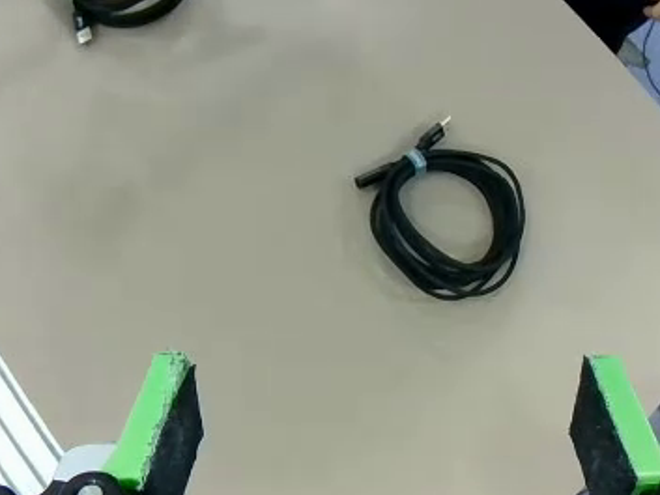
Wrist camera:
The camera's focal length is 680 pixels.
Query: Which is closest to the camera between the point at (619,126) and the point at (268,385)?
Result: Should be the point at (268,385).
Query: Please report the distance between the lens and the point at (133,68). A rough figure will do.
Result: Looks like 22 inches.
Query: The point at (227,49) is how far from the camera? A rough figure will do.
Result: Around 22 inches.
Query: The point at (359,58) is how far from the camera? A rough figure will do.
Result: Estimated at 23 inches.
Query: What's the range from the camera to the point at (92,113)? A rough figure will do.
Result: The point at (92,113) sits about 21 inches away.
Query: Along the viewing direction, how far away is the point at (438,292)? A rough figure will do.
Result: It's about 20 inches away.
